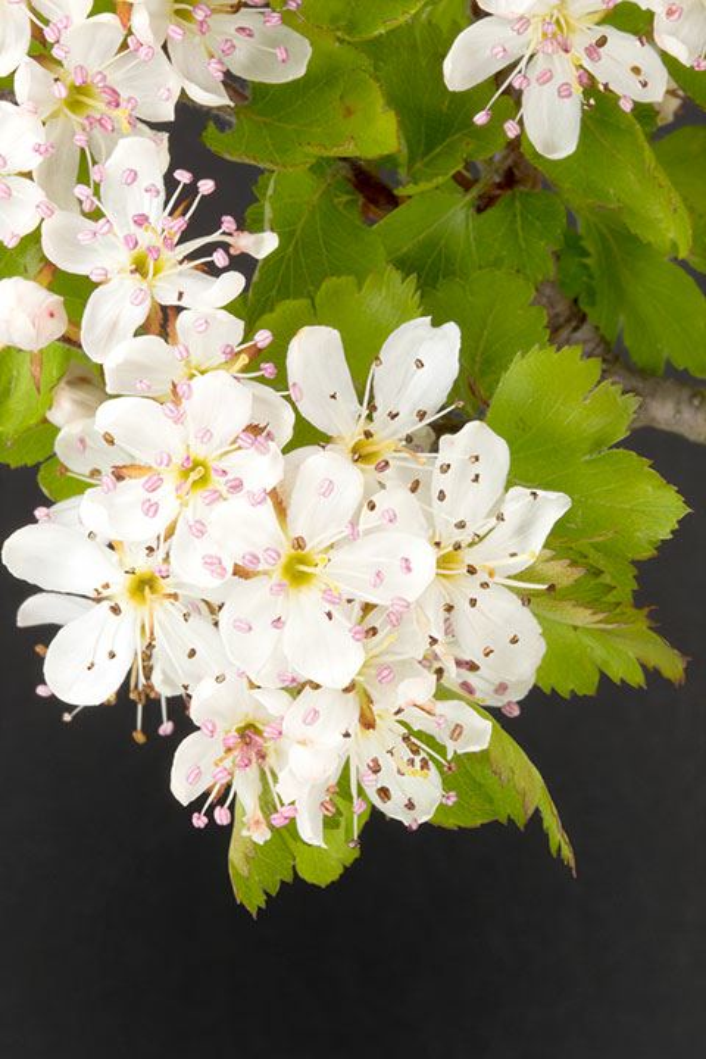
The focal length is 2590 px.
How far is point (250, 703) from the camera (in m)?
0.171
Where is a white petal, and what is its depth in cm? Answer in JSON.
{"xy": [468, 478], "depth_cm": 17.3}
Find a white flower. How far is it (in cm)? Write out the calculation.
Pixel: (480, 561)
Opposite edges: (462, 428), (500, 705)
Size in the image = √((500 − 462)² + (705 − 428)²) = 280 px
True size ≈ 1.9 cm
Depth = focal length × true size / size in the image = 2590 × 1.9 / 280 = 17.6 cm
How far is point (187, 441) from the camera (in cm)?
16.3
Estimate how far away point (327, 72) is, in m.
0.182
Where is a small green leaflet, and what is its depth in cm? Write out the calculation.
Pixel: (502, 792)
Opposite edges: (446, 696), (574, 859)
Size in the image = √((574 − 446)² + (859 − 696)²) = 207 px
True size ≈ 1.5 cm
Depth = focal length × true size / size in the image = 2590 × 1.5 / 207 = 18.8 cm
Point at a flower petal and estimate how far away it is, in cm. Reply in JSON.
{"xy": [322, 381], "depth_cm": 17.1}
